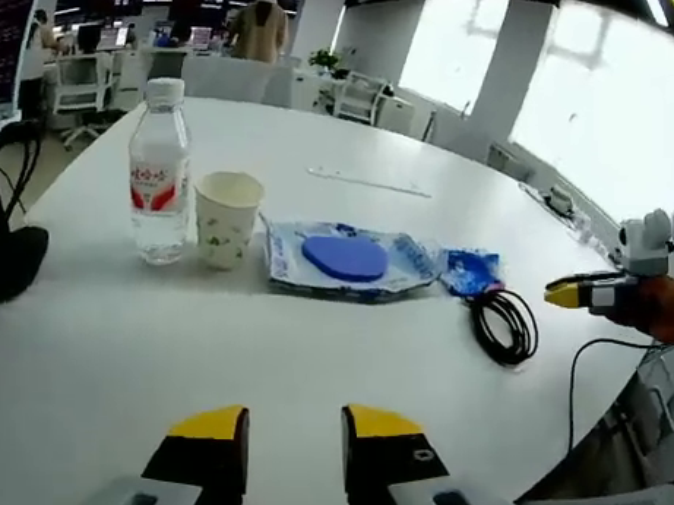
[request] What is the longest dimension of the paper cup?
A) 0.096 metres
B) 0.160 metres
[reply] A
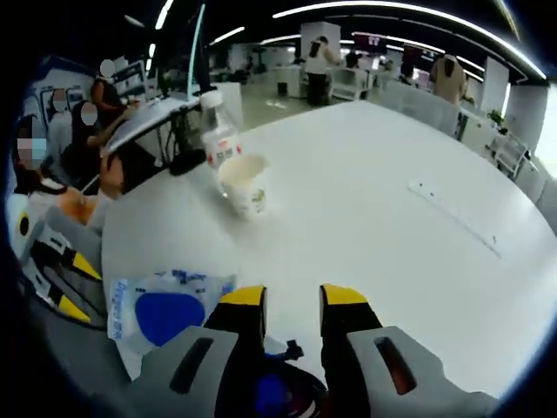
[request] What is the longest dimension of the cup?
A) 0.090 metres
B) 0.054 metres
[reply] A
